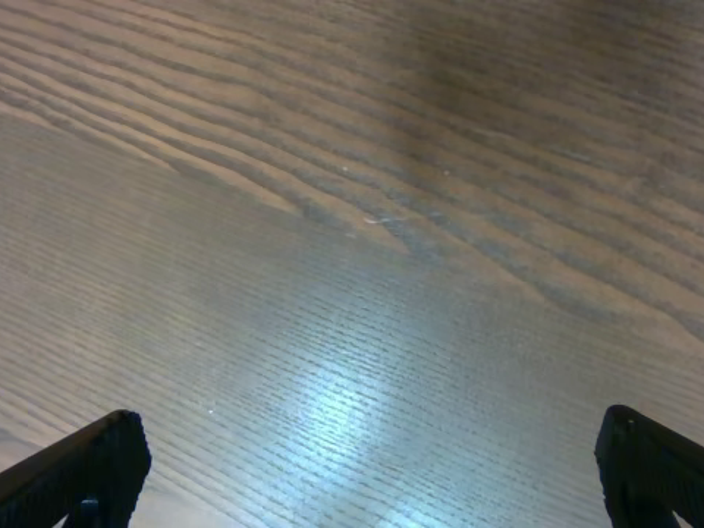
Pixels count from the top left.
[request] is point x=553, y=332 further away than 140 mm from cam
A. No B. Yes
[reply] B.
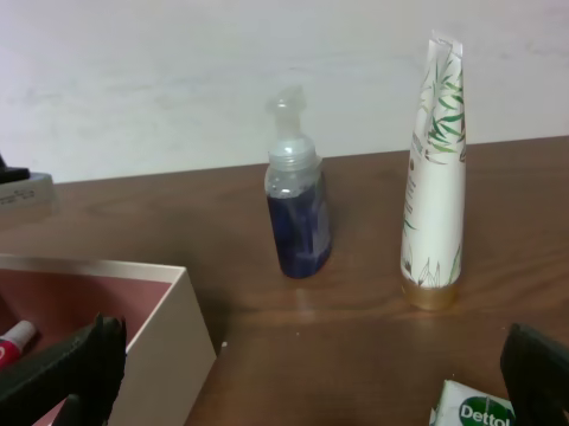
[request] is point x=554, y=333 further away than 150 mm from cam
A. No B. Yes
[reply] B.
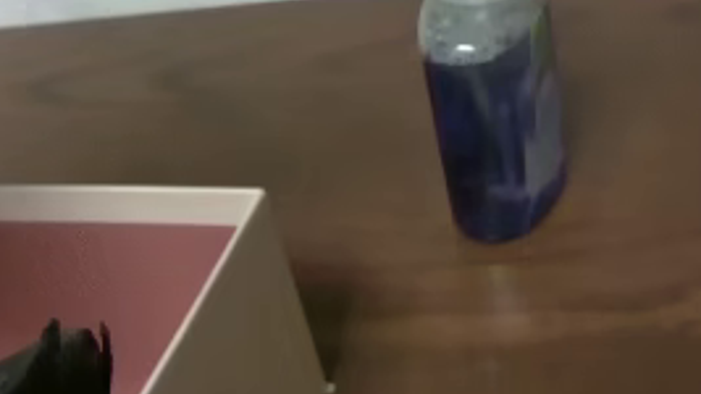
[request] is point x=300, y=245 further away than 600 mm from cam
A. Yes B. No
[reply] B.
